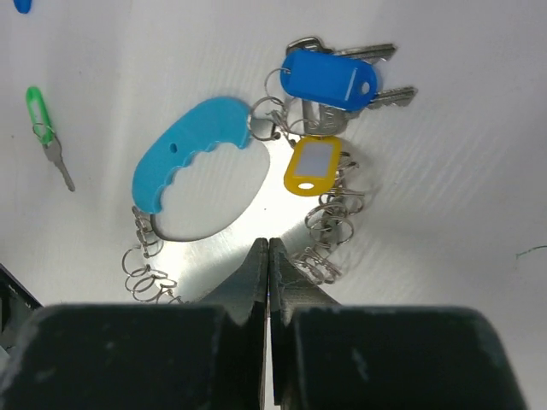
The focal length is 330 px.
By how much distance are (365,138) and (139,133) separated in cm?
15.6

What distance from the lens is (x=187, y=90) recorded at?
0.663 feet

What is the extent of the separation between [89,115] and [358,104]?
0.679 feet

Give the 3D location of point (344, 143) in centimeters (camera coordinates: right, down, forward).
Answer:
(3.5, -3.1, 16.3)

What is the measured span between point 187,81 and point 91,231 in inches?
6.61

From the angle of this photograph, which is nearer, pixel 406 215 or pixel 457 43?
pixel 457 43

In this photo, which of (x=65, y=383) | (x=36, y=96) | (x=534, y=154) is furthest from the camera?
(x=36, y=96)

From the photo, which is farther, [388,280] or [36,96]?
[36,96]

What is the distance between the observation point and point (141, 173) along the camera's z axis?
23.5 cm

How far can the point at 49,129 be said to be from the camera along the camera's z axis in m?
0.28

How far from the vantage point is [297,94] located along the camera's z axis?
0.538ft

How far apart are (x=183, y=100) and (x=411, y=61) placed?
0.431 feet

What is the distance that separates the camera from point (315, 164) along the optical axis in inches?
6.06

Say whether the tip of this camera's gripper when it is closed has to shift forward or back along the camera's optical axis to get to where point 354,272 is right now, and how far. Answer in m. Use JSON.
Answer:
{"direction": "forward", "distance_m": 0.027}

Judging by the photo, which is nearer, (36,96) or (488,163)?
(488,163)

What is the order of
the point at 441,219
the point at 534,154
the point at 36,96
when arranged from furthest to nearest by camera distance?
the point at 36,96 > the point at 441,219 > the point at 534,154

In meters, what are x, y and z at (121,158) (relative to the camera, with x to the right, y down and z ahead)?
(-0.112, -0.035, 0.246)

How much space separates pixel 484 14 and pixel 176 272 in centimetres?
22.8

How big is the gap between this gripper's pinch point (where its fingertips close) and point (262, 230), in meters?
0.05

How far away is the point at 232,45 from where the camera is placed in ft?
0.59

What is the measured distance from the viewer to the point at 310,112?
0.551 feet

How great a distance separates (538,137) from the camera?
0.13 meters

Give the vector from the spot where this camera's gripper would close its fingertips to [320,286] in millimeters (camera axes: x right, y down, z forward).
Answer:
(29, 29, 39)

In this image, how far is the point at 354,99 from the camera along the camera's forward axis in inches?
6.00

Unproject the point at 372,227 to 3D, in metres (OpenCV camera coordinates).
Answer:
(0.049, 0.011, 0.166)

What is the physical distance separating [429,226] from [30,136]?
0.34 metres

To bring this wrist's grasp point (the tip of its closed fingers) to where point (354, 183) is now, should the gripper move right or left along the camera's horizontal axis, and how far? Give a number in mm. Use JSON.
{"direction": "right", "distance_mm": 42}
